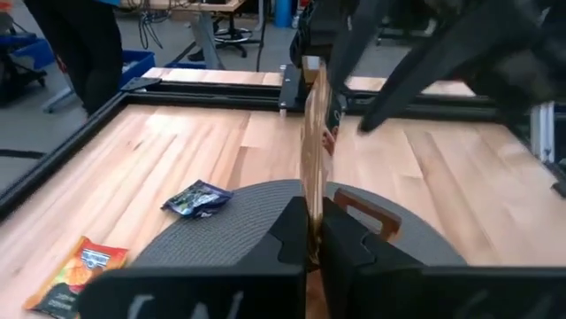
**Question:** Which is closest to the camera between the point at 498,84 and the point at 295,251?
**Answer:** The point at 295,251, it seems.

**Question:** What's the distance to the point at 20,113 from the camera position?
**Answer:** It's roughly 215.4 cm from the lens.

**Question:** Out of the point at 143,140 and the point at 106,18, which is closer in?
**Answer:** The point at 143,140.

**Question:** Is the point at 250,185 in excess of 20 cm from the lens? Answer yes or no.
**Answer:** Yes

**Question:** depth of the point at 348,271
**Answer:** The depth is 6.5 cm.

